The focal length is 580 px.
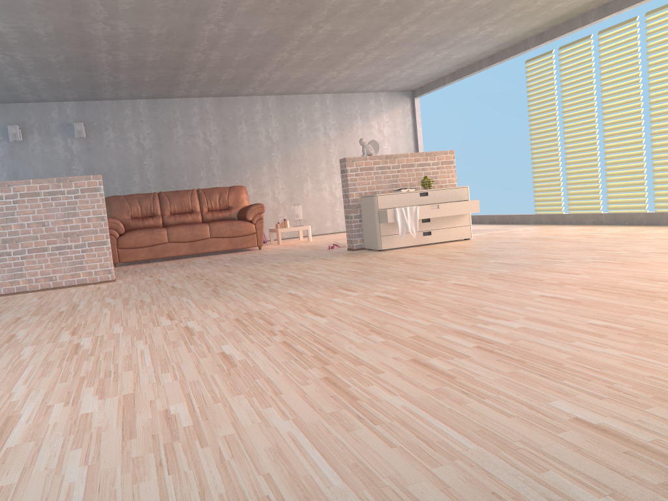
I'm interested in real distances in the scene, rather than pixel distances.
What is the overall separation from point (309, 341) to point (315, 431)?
0.99 meters

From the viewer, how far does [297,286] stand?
4195 millimetres

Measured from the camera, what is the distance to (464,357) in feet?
6.66

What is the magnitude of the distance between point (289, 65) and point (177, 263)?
10.1 ft

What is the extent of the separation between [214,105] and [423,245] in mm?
4908

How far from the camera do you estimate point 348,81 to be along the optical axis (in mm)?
9288

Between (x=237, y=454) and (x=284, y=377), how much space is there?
598 millimetres

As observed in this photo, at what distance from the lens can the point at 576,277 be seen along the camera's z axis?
3420 mm

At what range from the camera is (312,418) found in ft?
5.21

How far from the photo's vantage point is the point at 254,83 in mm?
8804

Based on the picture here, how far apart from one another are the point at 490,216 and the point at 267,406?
7719mm

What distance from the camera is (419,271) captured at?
4.37m

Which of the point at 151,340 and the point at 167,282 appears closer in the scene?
the point at 151,340

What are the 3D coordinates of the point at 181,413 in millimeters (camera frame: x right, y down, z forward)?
(-456, 487, 1732)

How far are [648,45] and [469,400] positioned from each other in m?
5.87

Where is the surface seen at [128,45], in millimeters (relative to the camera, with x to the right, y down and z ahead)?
(-2231, -2224, 6290)

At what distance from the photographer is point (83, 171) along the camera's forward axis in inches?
351

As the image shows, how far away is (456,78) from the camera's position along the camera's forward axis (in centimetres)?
933

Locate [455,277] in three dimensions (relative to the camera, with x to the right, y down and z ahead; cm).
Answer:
(81, 18, 387)

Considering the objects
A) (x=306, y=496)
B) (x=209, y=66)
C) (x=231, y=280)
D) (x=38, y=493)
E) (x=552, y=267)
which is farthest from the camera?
(x=209, y=66)

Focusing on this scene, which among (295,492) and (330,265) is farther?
(330,265)

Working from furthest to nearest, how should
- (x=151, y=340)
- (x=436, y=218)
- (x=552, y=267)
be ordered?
(x=436, y=218) > (x=552, y=267) > (x=151, y=340)

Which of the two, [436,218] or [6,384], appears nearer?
[6,384]
